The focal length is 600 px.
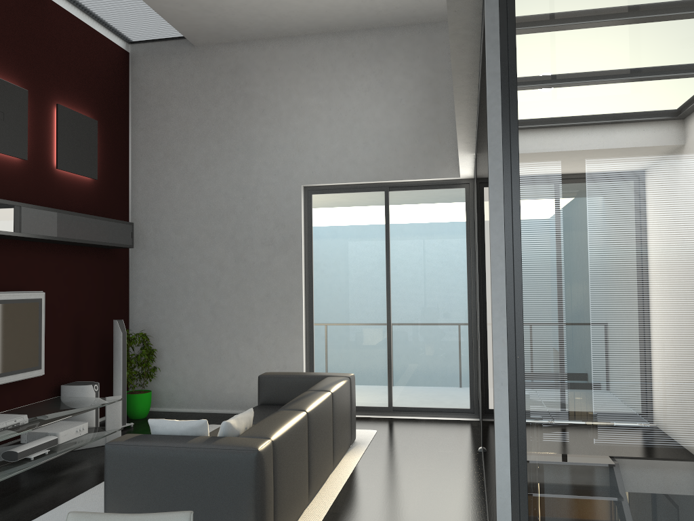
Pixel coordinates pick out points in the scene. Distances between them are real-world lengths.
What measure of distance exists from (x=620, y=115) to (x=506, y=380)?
104 cm

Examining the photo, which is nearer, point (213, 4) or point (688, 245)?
point (688, 245)

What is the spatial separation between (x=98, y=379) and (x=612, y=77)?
6.36m

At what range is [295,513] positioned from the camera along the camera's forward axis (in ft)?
12.3

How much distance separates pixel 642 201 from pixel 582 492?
3.47 ft

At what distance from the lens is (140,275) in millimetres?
7502

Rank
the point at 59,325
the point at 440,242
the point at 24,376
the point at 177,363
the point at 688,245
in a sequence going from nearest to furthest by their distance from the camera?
1. the point at 688,245
2. the point at 24,376
3. the point at 59,325
4. the point at 440,242
5. the point at 177,363

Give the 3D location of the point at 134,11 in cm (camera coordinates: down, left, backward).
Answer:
(-279, 239, -675)

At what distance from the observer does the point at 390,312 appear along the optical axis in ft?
22.9

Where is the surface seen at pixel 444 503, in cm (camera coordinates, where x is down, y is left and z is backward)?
(167, -67, -414)

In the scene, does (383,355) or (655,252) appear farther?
(383,355)

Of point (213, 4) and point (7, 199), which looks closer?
point (7, 199)

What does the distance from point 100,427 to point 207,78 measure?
4.22 metres

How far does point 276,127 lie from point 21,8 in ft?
9.26

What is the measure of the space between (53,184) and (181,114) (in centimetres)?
190

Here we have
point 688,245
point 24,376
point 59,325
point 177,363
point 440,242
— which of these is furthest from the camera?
point 177,363

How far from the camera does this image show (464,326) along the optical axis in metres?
6.82

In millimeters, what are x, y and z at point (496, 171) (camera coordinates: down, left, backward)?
(-330, -558, -2242)

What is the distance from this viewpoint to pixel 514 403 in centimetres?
220

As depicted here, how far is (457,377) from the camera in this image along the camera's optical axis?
6.81 metres

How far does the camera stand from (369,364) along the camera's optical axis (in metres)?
6.99

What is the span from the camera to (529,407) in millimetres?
2193

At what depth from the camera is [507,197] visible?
2.23 meters
